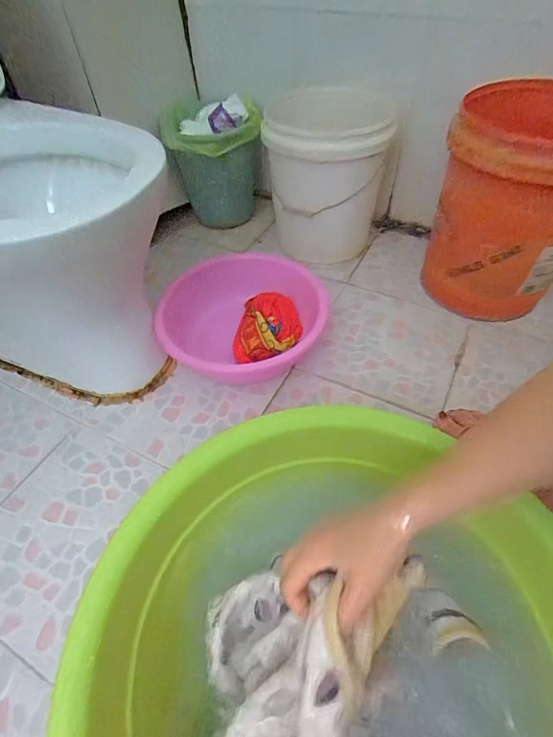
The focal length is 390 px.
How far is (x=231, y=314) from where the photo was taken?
926 millimetres

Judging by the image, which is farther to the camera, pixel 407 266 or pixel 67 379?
pixel 407 266

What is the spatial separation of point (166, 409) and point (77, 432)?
0.158 m

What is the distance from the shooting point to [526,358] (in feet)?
2.568

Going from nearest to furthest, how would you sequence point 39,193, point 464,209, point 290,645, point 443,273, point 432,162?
1. point 290,645
2. point 39,193
3. point 464,209
4. point 443,273
5. point 432,162

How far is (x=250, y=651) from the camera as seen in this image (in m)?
0.396

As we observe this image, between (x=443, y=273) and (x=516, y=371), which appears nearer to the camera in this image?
(x=516, y=371)

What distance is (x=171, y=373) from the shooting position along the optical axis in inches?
30.94

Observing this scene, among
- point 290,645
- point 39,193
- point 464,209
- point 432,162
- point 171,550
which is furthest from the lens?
point 432,162

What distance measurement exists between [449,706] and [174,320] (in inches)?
31.44

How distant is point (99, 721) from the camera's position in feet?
1.124

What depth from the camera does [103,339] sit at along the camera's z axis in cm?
72.8

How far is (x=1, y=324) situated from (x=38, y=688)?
20.77 inches

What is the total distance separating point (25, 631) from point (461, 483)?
58.0 centimetres

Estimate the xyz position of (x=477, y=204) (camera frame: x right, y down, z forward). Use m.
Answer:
(0.365, -0.299, 0.715)

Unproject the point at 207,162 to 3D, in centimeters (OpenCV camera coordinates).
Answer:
(-17.3, -51.2, 97.8)

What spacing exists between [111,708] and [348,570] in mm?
253

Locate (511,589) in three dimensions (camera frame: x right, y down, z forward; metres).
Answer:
(0.250, 0.235, 0.418)

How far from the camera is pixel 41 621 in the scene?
527mm

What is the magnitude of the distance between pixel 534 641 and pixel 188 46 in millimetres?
1157

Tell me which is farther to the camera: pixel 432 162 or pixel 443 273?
pixel 432 162

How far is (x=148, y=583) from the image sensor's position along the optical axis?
0.419 m

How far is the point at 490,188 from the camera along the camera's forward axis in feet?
2.189
